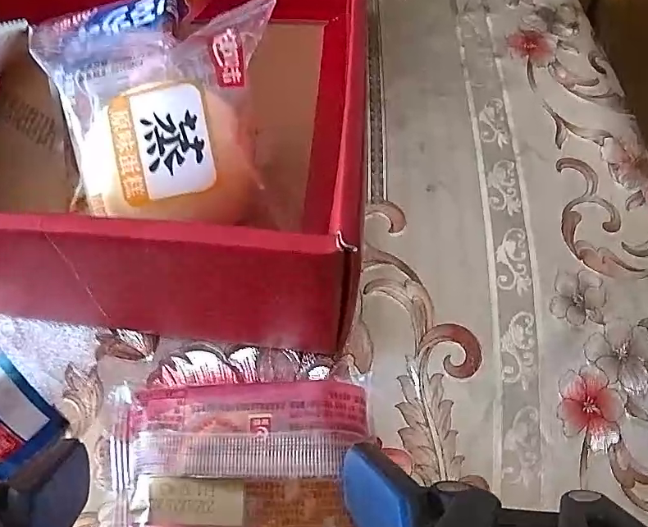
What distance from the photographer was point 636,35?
344mm

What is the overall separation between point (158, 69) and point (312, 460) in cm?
12.5

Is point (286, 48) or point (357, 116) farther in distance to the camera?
point (286, 48)

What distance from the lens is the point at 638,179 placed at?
0.788 feet

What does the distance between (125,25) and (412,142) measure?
13.4 centimetres

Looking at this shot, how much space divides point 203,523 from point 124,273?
73 mm

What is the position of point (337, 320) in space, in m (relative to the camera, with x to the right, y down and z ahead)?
(0.004, 0.017, 0.181)

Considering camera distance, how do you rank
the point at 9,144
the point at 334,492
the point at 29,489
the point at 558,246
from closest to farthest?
the point at 29,489
the point at 334,492
the point at 558,246
the point at 9,144

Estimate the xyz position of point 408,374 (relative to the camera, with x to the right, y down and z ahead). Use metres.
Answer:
(0.029, 0.037, 0.202)

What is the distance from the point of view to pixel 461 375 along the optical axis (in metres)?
0.201

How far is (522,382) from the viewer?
200 mm

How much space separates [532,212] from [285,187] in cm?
9.8

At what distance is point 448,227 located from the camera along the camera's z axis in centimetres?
23.0

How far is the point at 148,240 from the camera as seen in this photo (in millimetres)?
148

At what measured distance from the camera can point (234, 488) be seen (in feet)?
0.516

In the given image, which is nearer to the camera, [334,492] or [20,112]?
[334,492]

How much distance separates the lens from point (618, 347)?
0.675ft

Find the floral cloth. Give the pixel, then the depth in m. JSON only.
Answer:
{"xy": [521, 251], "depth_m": 0.225}
